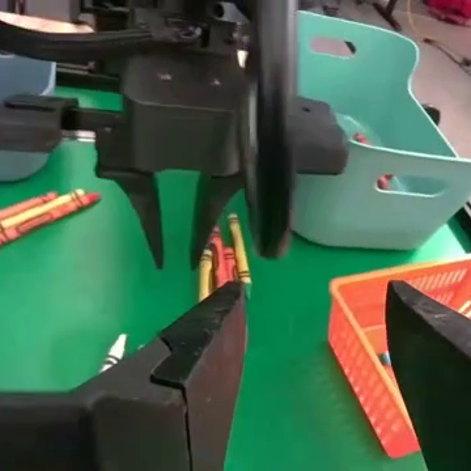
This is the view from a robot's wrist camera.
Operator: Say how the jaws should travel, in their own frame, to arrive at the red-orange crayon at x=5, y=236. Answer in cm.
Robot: left 21.1 cm, down 5.4 cm and forward 18.7 cm
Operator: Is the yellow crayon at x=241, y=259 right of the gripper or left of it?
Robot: left
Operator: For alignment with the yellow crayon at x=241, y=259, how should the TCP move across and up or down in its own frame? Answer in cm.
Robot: left 4.5 cm and down 8.5 cm
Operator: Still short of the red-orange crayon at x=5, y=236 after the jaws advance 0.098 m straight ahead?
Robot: yes
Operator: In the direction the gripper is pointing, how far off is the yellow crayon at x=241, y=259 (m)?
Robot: roughly 0.215 m
